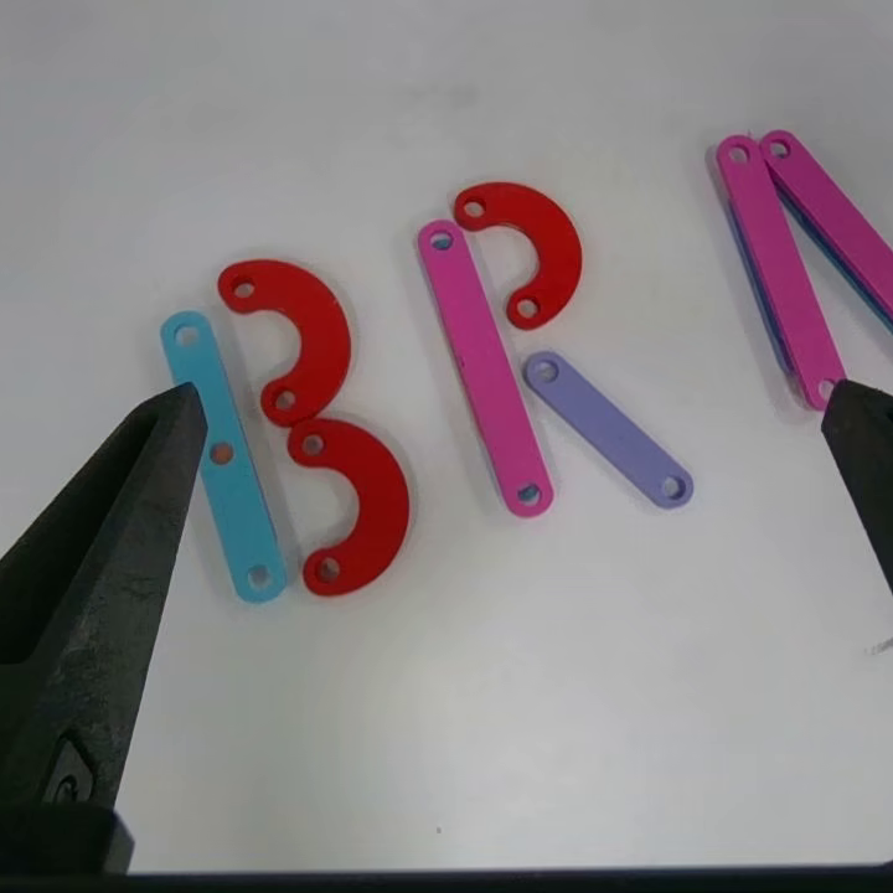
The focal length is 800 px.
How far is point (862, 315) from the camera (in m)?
0.358
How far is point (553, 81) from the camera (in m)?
0.369
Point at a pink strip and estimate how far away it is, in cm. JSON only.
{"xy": [491, 386], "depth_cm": 32.9}
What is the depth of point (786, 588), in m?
0.332
